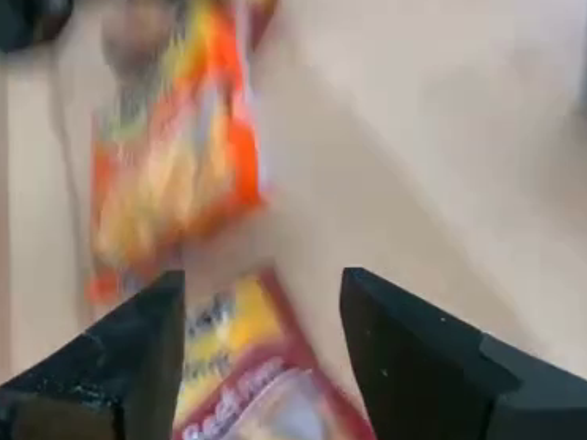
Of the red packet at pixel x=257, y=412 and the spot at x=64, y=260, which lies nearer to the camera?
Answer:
red packet at pixel x=257, y=412
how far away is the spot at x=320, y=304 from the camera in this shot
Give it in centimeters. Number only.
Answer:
25.3
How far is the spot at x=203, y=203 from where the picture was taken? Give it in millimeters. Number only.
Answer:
214
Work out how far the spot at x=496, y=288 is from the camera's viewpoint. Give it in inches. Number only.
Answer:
9.8
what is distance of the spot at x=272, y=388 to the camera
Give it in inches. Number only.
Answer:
8.2
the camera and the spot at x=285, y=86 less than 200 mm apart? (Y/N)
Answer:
N
